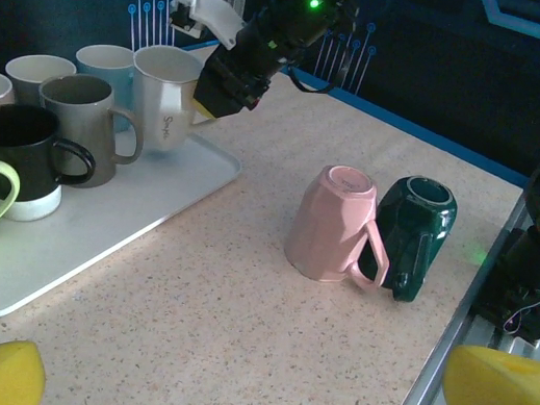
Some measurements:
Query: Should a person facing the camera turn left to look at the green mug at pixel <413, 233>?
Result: yes
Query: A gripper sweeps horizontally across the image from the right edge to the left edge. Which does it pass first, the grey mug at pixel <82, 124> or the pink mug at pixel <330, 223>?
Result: the pink mug
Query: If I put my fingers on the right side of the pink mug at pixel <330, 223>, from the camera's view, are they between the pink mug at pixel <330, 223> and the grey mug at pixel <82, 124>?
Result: no
